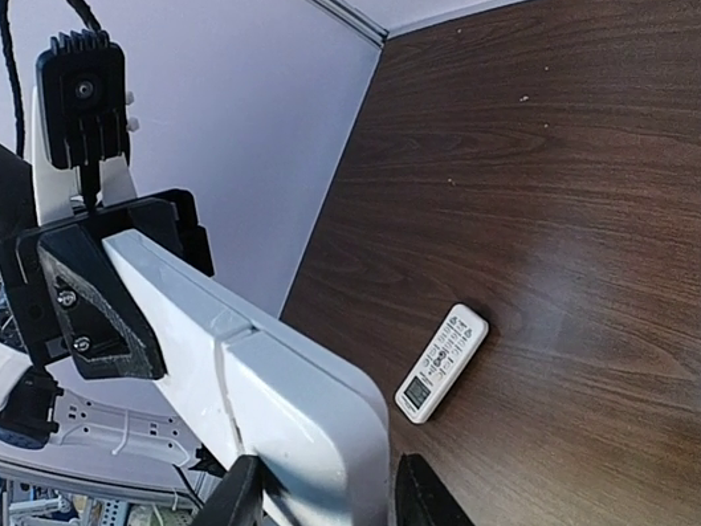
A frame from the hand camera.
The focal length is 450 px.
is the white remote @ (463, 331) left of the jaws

No

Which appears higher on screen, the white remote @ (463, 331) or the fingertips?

The white remote @ (463, 331)

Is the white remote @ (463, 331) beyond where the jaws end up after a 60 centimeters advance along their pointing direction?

No

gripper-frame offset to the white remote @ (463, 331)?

Right 13.9 centimeters / down 17.5 centimeters / forward 29.7 centimeters

